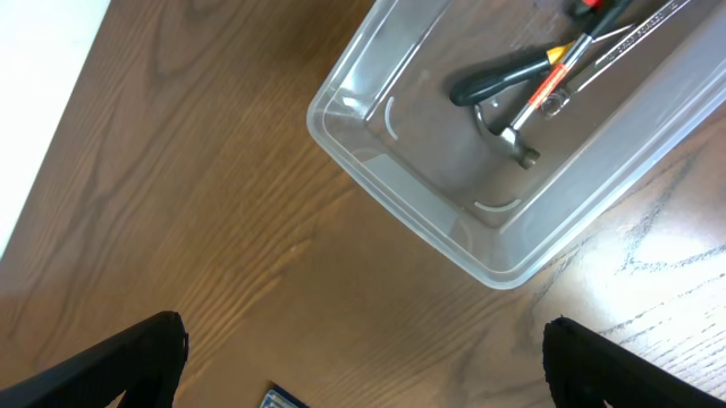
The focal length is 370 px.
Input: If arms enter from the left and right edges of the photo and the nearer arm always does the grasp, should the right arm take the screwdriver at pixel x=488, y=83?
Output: Yes.
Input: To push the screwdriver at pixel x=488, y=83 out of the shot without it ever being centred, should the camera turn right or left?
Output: Left.
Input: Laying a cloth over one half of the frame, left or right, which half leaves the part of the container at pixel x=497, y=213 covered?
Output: Right.
